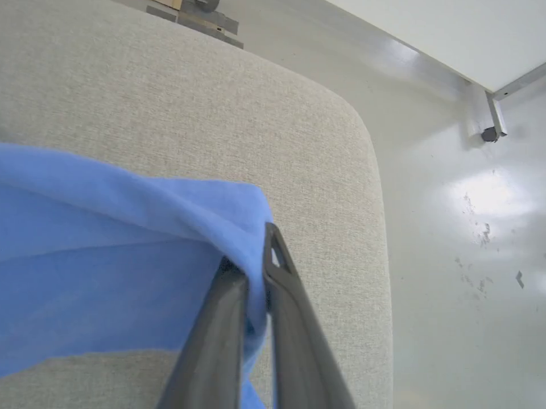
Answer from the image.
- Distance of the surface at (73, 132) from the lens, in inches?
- 6.8 in
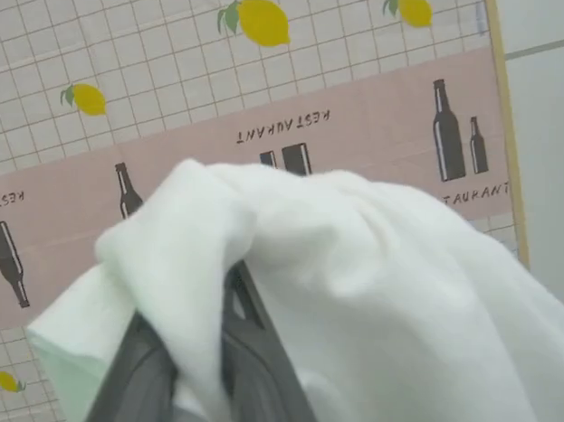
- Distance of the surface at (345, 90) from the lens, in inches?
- 33.3 in
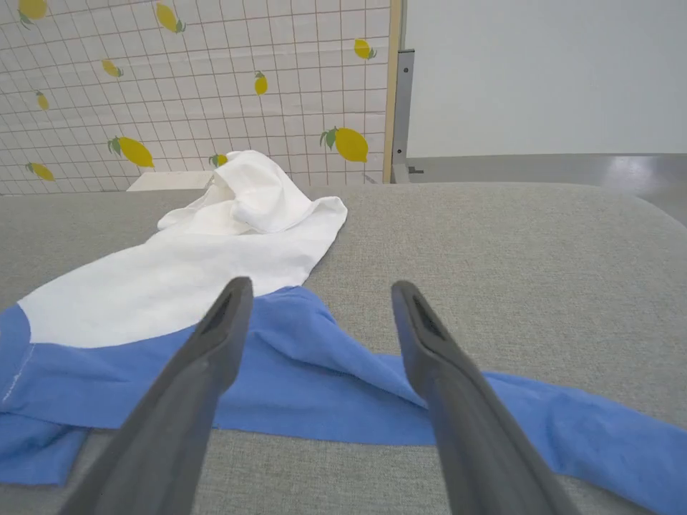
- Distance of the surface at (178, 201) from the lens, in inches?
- 15.9 in
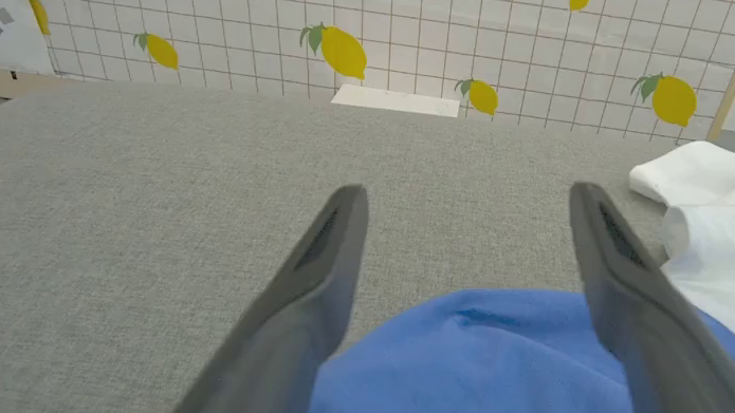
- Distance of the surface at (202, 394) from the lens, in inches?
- 2.7 in
